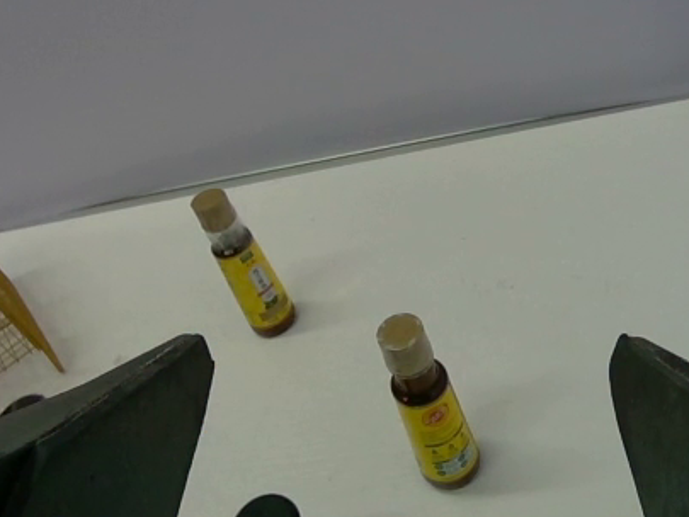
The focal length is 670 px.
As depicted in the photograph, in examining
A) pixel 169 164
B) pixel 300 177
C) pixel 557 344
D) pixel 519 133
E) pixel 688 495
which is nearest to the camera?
pixel 688 495

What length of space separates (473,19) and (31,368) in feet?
1.896

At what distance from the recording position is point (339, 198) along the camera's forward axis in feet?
2.471

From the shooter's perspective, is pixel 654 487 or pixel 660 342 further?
pixel 660 342

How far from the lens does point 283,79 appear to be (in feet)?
2.530

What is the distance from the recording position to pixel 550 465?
1.477 feet

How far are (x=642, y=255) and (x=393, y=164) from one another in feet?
1.015

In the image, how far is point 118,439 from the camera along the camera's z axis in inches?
4.26

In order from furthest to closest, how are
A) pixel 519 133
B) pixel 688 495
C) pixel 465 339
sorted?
1. pixel 519 133
2. pixel 465 339
3. pixel 688 495

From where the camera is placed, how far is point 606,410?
1.531ft

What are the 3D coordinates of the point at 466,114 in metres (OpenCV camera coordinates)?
(0.145, -0.170, 0.782)

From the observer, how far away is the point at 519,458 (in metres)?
0.462

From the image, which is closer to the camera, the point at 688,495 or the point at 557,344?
the point at 688,495

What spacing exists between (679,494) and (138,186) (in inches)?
34.24

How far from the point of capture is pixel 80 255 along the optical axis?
0.824 m

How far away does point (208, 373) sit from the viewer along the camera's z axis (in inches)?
6.02

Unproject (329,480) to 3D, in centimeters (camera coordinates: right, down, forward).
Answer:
(-1.1, 16.3, 49.7)

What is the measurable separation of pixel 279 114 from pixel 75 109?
0.801 ft

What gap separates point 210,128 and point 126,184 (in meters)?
0.154

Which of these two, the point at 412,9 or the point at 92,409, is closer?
the point at 92,409

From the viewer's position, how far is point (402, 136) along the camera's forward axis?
813 mm

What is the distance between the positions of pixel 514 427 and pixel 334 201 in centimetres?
35.5

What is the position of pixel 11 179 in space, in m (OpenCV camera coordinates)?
(-0.434, -0.104, 0.913)
